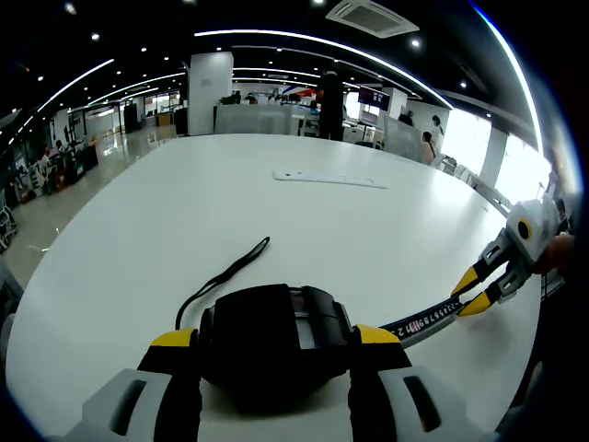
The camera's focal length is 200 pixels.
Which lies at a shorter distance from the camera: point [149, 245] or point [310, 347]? Point [310, 347]
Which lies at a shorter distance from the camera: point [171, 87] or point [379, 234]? Point [379, 234]
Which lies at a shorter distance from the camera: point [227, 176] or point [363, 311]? Point [363, 311]
